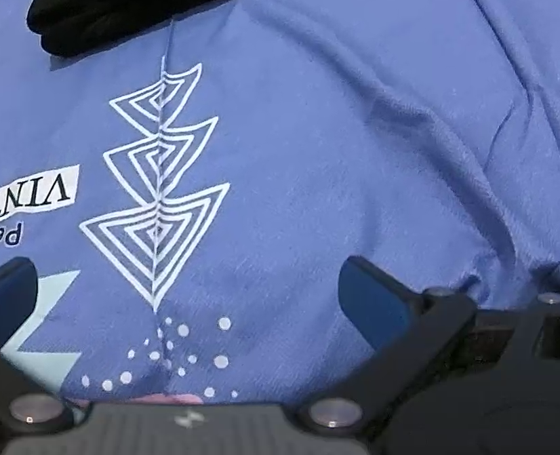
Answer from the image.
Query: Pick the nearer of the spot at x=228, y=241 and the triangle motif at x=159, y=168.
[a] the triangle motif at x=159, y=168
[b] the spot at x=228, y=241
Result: [b]
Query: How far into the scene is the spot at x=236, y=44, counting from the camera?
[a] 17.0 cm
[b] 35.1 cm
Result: [b]
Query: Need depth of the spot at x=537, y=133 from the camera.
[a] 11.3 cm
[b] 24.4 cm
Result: [b]
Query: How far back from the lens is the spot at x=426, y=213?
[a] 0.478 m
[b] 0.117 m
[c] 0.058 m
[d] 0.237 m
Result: [d]
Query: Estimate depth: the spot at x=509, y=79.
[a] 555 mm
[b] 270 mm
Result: [b]
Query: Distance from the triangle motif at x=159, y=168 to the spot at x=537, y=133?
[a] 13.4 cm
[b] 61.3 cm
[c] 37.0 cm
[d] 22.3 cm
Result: [d]
